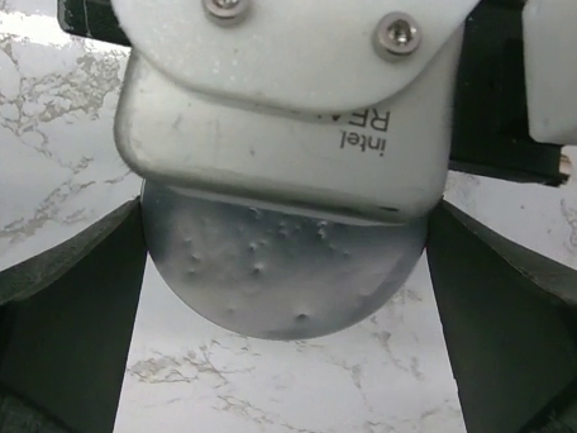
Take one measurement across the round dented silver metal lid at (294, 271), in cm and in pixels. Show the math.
Real span ≈ 7.4 cm
Edges: (151, 253), (400, 285)
Span in pixels = √((400 - 151)² + (285 - 253)²) = 251 px
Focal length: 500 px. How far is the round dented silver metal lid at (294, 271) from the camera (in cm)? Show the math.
Depth = focal length · real span / span in pixels = 500 · 7.4 / 251 = 14.7 cm
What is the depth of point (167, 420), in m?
0.288
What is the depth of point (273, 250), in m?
0.142
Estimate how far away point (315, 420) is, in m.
0.289
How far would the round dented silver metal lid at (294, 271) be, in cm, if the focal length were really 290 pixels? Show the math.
Depth = focal length · real span / span in pixels = 290 · 7.4 / 251 = 8.5 cm
